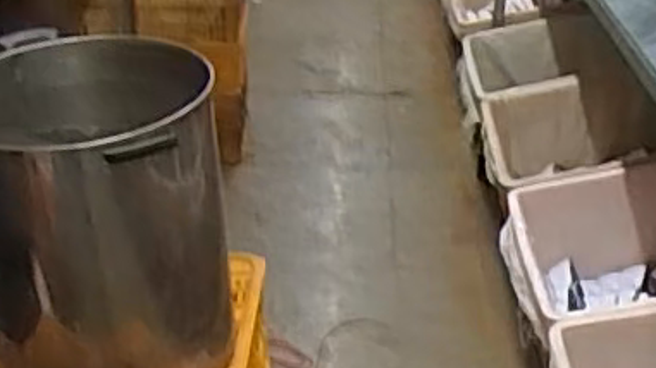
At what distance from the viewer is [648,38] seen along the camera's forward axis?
1509mm

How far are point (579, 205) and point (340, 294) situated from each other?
0.785 metres

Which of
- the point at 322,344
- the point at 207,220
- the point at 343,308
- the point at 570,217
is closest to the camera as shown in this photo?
the point at 207,220

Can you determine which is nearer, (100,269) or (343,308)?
(100,269)

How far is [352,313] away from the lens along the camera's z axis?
102.16 inches

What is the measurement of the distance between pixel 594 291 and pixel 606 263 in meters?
0.084

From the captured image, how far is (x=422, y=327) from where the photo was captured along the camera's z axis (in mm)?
2509

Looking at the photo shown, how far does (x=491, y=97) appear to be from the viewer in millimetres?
2568

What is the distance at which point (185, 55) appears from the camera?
160.3 centimetres

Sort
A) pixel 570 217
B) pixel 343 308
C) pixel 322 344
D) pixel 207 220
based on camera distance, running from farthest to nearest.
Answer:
pixel 343 308, pixel 322 344, pixel 570 217, pixel 207 220

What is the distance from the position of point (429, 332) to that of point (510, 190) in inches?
22.21

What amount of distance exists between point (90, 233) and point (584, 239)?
3.521ft

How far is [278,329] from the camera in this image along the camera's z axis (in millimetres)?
2453

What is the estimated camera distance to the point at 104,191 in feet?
5.023

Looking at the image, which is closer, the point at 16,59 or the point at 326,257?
the point at 16,59

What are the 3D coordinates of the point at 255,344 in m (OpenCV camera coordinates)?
(-0.130, 0.290, 1.784)

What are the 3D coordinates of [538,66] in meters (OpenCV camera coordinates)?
(0.610, -0.342, 2.866)

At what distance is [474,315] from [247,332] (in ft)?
2.985

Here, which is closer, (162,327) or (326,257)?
(162,327)

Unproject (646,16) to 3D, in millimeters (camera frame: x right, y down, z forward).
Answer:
(513, -270, 1586)

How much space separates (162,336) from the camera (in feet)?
5.335

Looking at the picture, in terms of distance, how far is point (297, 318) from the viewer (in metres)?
2.514

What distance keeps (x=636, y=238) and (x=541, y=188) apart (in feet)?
0.746
